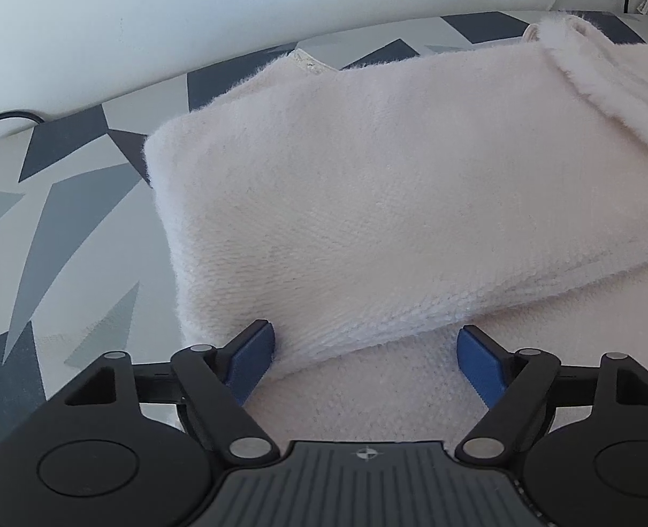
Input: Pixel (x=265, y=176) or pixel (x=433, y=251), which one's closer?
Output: That's pixel (x=433, y=251).
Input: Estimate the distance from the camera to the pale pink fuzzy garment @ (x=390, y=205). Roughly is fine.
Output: Looks like 0.18 meters.
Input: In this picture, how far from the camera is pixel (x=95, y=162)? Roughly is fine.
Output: 0.28 meters.
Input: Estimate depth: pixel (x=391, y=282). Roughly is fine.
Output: Maybe 0.16 meters.
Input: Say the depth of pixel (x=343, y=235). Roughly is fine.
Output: Approximately 0.18 meters.
